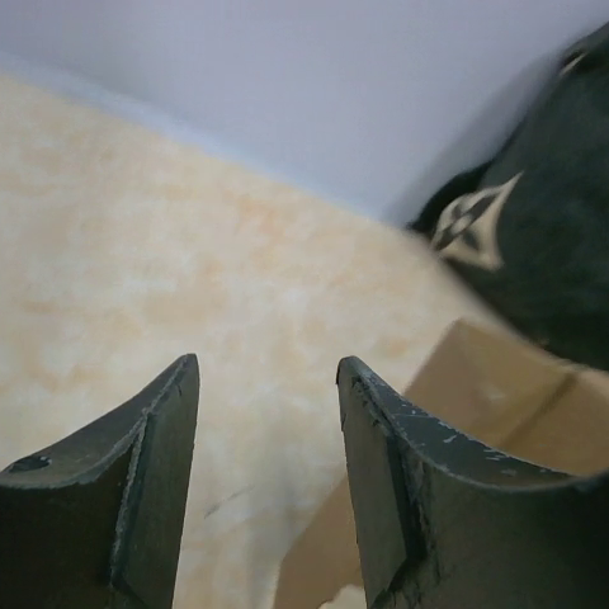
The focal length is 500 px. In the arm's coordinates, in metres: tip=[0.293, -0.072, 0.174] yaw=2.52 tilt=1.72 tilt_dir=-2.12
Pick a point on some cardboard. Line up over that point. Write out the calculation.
Cardboard: at (567, 418)
Where the gripper would land: (133, 569)
Gap right in the image: about 0.147 m
Gap up in the image: about 0.034 m
Image right, in the arm's axes = (cos(yaw), sin(yaw)) = (cos(2.52), sin(2.52)) = (-0.813, 0.582)
Image up, in the arm's axes = (-sin(yaw), cos(yaw)) = (-0.582, -0.813)
Move = gap right * image right + gap up * image up = 0.147 * (-0.813, 0.582) + 0.034 * (-0.582, -0.813) = (-0.139, 0.058) m
Target = tip + move = (0.293, -0.072) + (-0.139, 0.058) = (0.154, -0.014) m
Length of the move = sqrt((-0.139)^2 + 0.058^2) = 0.151 m
Already lined up (within 0.02 m)? 0.151 >= 0.02, so no
